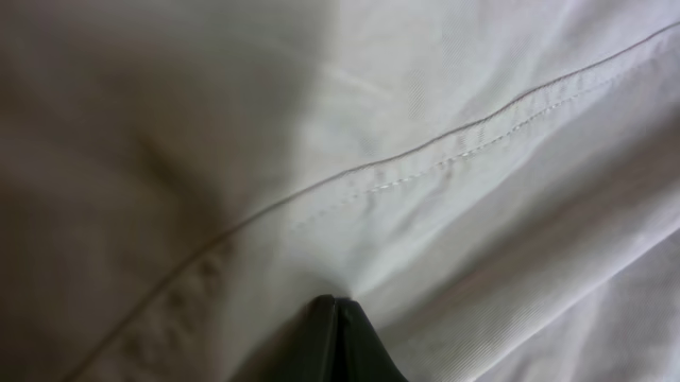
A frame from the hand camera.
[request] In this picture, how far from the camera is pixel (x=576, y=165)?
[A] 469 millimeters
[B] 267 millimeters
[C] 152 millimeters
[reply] C
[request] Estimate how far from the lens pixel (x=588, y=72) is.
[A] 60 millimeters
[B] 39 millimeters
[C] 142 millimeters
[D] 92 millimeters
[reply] C
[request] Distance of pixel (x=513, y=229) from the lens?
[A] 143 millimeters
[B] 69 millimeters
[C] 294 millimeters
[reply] A
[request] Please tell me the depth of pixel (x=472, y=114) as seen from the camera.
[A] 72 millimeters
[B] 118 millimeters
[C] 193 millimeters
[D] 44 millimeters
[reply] B
